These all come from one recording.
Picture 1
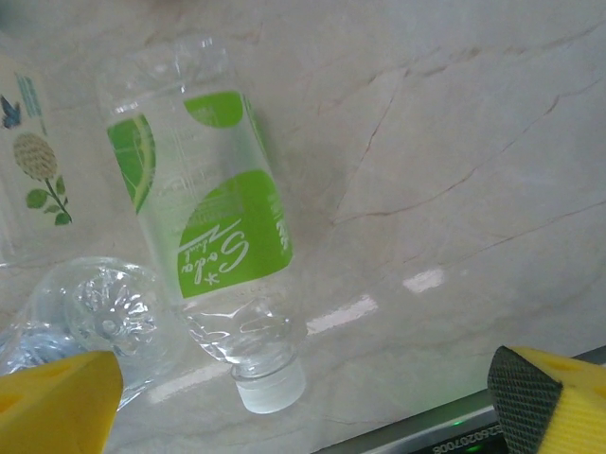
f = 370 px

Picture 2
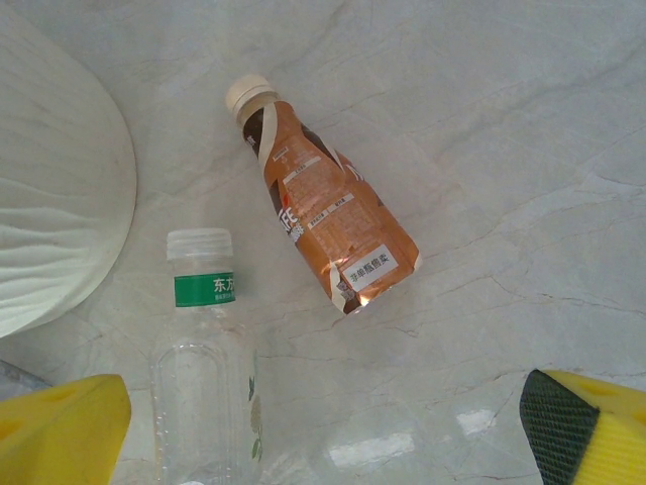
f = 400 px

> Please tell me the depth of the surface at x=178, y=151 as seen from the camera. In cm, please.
approximately 28.7 cm
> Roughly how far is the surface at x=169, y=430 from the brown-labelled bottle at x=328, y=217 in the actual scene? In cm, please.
approximately 15.0 cm
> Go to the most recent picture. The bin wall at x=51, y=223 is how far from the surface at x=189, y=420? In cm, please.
approximately 12.8 cm
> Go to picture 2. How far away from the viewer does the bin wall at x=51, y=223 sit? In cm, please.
approximately 19.6 cm
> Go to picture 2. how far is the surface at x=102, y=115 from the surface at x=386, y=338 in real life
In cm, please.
approximately 23.4 cm
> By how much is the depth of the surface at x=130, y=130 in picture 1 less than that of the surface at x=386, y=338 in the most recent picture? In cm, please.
13.8 cm
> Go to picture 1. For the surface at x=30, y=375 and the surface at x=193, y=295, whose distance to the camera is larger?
the surface at x=193, y=295
